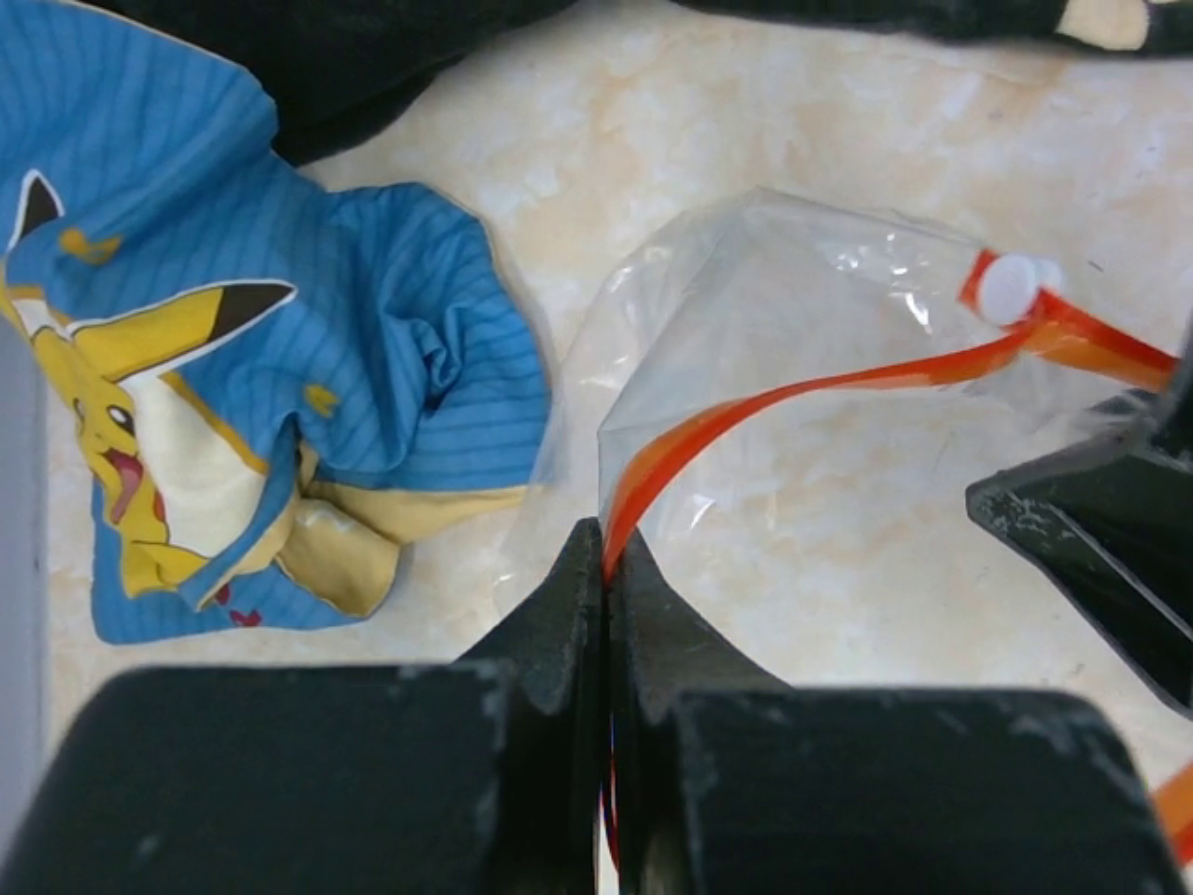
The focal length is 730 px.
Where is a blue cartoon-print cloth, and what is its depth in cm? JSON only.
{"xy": [226, 373], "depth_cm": 31.9}
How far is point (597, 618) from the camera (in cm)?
9.8
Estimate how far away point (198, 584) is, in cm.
34.7
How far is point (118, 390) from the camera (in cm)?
29.9
